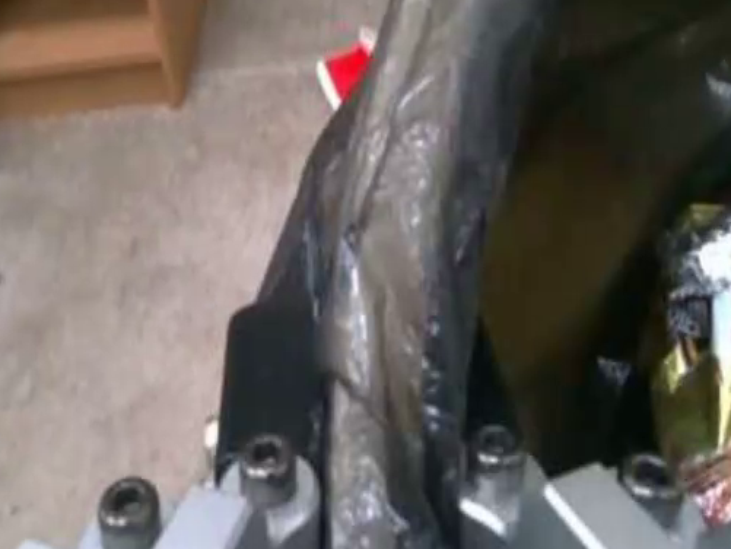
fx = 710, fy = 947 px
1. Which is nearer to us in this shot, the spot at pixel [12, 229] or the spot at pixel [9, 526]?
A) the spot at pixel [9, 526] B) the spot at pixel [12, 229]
A)
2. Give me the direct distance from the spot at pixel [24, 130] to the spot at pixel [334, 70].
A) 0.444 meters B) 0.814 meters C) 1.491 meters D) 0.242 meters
A)
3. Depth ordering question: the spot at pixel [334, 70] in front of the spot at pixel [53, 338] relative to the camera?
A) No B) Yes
A)
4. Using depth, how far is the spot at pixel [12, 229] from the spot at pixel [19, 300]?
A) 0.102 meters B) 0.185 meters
A)
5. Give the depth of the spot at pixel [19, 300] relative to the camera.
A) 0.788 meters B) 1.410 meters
A)
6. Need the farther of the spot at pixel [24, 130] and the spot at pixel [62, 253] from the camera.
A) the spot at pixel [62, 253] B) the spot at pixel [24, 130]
B)
